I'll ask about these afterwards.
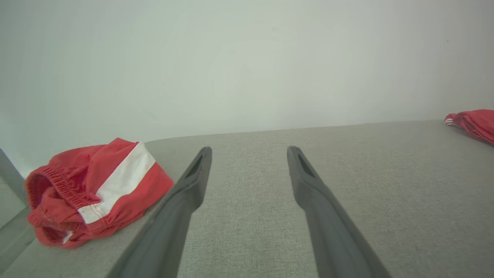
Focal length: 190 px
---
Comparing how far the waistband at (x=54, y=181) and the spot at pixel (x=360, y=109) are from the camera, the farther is the spot at pixel (x=360, y=109).
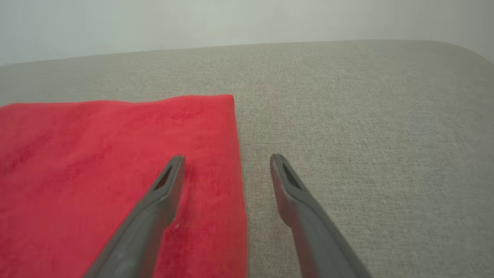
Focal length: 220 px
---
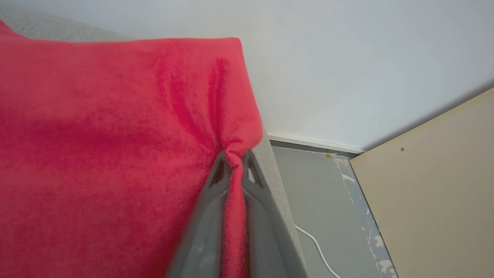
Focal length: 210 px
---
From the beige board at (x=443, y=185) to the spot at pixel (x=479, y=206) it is 9.0 centimeters.
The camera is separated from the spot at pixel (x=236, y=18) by 32.8 centimeters.
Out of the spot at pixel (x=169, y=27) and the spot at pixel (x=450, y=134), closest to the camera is the spot at pixel (x=169, y=27).
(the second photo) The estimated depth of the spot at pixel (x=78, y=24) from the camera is 51.4 centimeters.
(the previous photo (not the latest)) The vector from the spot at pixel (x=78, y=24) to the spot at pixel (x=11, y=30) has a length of 21.6 centimeters.
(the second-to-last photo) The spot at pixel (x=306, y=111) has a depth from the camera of 21.2 centimeters.
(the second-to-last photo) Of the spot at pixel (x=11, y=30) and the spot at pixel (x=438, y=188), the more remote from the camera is the spot at pixel (x=11, y=30).
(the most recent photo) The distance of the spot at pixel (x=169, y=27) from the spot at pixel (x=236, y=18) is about 10.2 centimeters.
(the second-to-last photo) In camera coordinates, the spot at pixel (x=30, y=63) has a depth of 37.2 centimeters.
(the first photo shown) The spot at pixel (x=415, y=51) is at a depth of 55.8 centimeters.
